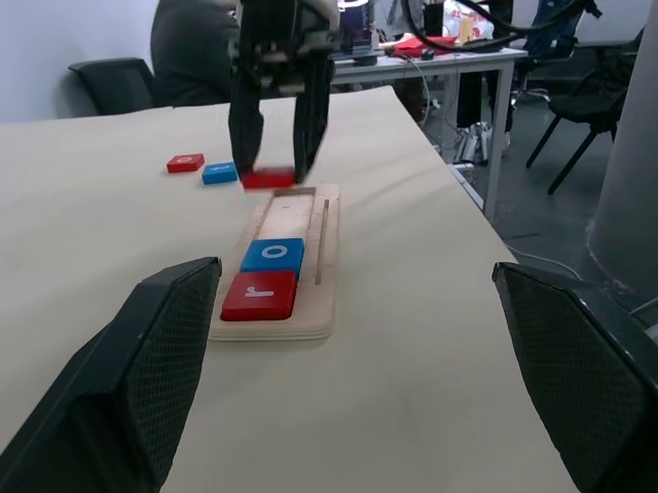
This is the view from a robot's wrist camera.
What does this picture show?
A black robot gripper holds a red block over a wooden tray containing a red and a blue block on a pale table, with two more blocks nearby and another gripper's dark fingers in the foreground.
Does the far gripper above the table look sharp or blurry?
Somewhat blurry
What is the distance between the camera and the blue block at (218, 173)?
Looking through the camera, the blue block at (218, 173) is about 14.1 in away.
What distance separates the red block at (186, 163) from the camera?
Seen from the camera, the red block at (186, 163) lies at a depth of 15.9 in.
Is the spot at (373, 177) at less than 7 in from the camera? True or false?
false
How far does the spot at (284, 332) lie from the point of view of this shot?
Seen from the camera, the spot at (284, 332) lies at a depth of 6.8 in.
